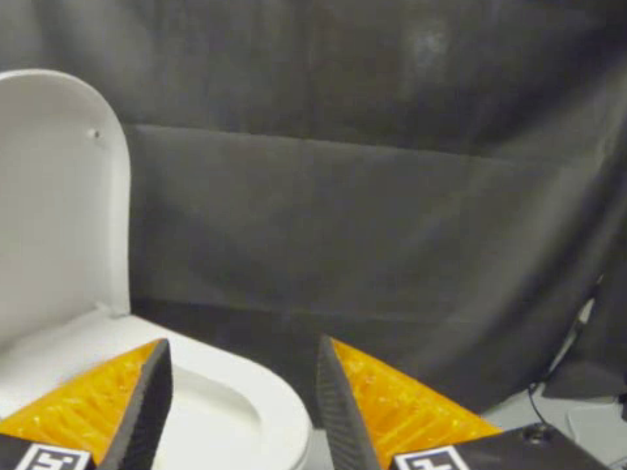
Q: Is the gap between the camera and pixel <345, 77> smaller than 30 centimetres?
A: no
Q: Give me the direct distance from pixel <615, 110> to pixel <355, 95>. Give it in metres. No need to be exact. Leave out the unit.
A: 0.56
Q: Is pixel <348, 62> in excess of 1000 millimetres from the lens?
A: no
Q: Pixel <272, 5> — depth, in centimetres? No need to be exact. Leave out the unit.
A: 63
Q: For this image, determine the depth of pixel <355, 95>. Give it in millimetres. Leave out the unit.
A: 703
